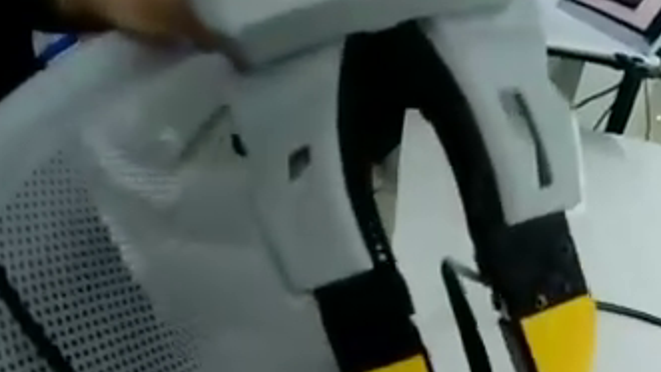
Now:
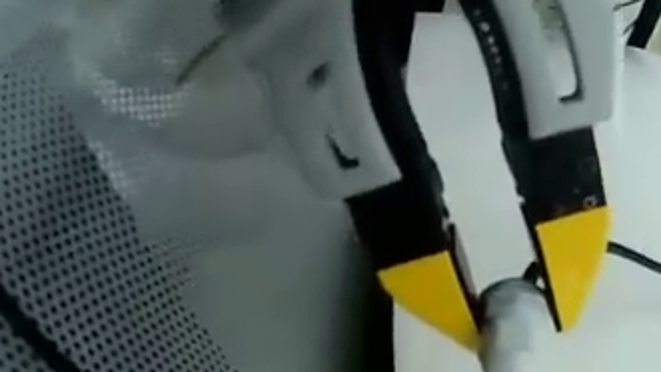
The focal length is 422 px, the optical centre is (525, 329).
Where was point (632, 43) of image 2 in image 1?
[609, 129]
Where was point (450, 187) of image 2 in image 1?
[434, 282]
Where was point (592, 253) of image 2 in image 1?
moved
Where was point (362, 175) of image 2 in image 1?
moved
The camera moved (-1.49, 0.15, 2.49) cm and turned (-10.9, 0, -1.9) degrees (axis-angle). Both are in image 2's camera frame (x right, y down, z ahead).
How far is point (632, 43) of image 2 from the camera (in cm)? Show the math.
Same point in image 1: (609, 129)
Lens distortion: too large to triangulate
Estimated depth ~ 58.0 cm
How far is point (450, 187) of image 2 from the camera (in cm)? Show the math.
Same point in image 1: (434, 282)
Lens distortion: too large to triangulate
Estimated depth ~ 27.8 cm
